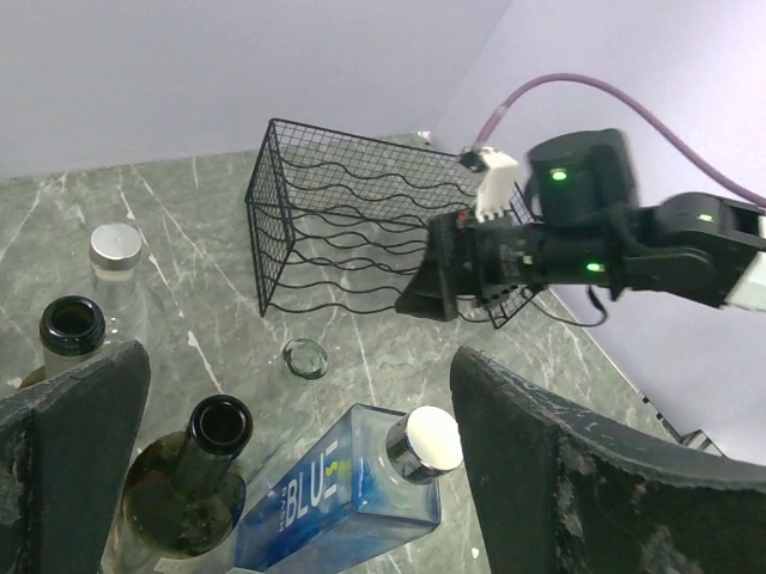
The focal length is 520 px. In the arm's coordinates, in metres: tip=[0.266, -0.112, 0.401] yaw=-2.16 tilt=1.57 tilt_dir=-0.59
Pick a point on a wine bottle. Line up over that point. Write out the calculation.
Wine bottle: pixel (183, 490)
Going straight down, the gripper lands at: (185, 528)
Error right in the image ~ -0.008 m
Error up in the image ~ 0.012 m
Image right, in the arm's axes = (cos(yaw), sin(yaw)) = (cos(-2.16), sin(-2.16)) = (-0.556, -0.831)
Image up, in the arm's axes = (-sin(yaw), cos(yaw)) = (0.831, -0.556)
Move = error right * image right + error up * image up = -0.008 * (-0.556, -0.831) + 0.012 * (0.831, -0.556) = (0.014, 0.000) m
Goal = tip + move = (0.266, -0.112) + (0.014, 0.000) = (0.280, -0.112) m
Length of the move = sqrt(0.014**2 + 0.000**2) = 0.014 m
Lined up already (within 0.02 m)? 0.014 < 0.02, so yes
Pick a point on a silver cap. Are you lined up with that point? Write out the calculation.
Silver cap: pixel (116, 244)
Going straight down, the gripper lands at: (185, 528)
Error right in the image ~ -0.080 m
Error up in the image ~ 0.159 m
Image right, in the arm's axes = (cos(yaw), sin(yaw)) = (cos(-2.16), sin(-2.16)) = (-0.556, -0.831)
Image up, in the arm's axes = (-sin(yaw), cos(yaw)) = (0.831, -0.556)
Move = error right * image right + error up * image up = -0.080 * (-0.556, -0.831) + 0.159 * (0.831, -0.556) = (0.177, -0.022) m
Goal = tip + move = (0.266, -0.112) + (0.177, -0.022) = (0.443, -0.134) m
Length of the move = sqrt(0.177**2 + (-0.022)**2) = 0.178 m
Lined up (within 0.02 m)? 0.178 >= 0.02, so no
